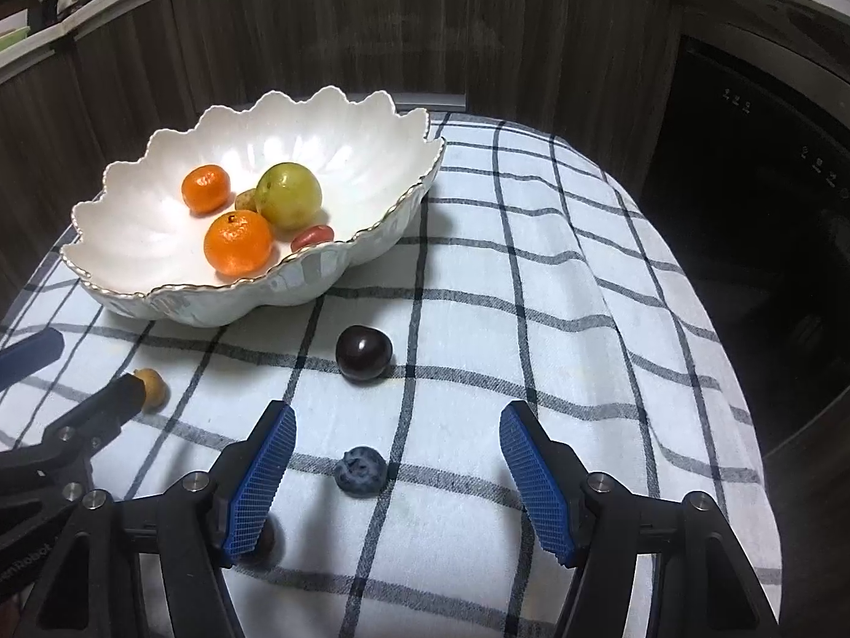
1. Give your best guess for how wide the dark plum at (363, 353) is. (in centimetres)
Close to 2.8 centimetres.
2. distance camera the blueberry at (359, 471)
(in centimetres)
About 14.3 centimetres.
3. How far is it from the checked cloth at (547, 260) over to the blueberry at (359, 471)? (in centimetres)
Just about 17.6 centimetres.
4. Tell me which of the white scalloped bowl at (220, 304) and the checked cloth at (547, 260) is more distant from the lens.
The checked cloth sits farther back.
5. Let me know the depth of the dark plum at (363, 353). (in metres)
Somewhere near 0.179 metres.
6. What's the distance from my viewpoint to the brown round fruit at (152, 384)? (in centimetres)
Maybe 17.1 centimetres.
